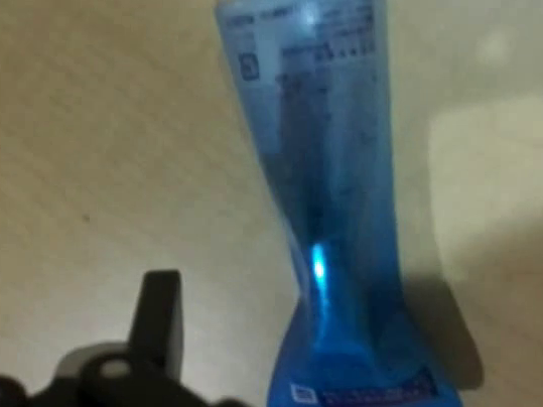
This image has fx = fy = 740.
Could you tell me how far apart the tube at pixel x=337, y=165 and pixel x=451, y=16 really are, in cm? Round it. 5
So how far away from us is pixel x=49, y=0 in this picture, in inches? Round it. 9
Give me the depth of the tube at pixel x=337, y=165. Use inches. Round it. 7
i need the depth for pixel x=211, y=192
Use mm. 217
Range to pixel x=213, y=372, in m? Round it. 0.23
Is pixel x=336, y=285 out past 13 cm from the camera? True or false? true
